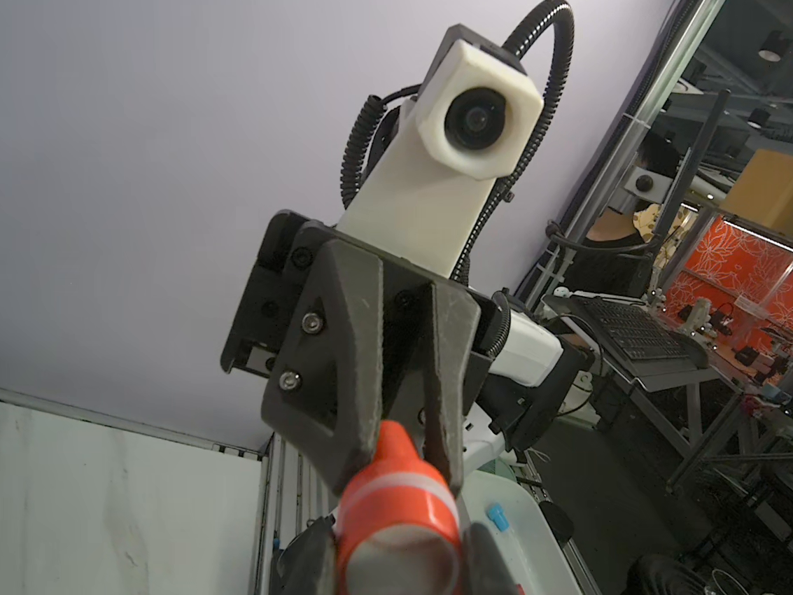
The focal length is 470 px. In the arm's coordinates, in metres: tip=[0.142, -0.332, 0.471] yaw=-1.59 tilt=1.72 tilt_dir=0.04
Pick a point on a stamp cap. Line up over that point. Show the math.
Stamp cap: pixel (400, 525)
Going straight down, the gripper lands at: (405, 551)
Gap right in the image ≈ -0.007 m
Gap up in the image ≈ -0.008 m (measured parallel to the ground, though from here the point appears above the landing spot)
Image right, in the arm's axes = (cos(yaw), sin(yaw)) = (cos(-1.59), sin(-1.59)) = (-0.019, -1.000)
Image up, in the arm's axes = (-sin(yaw), cos(yaw)) = (1.000, -0.019)
Move = gap right * image right + gap up * image up = -0.007 * (-0.019, -1.000) + (-0.008) * (1.000, -0.019) = (-0.008, 0.007) m
Goal = tip + move = (0.142, -0.332) + (-0.008, 0.007) = (0.134, -0.325) m
Distance to move = sqrt((-0.008)^2 + 0.007^2) = 0.011 m
Lined up before moving (within 0.02 m)? 0.011 < 0.02, so yes
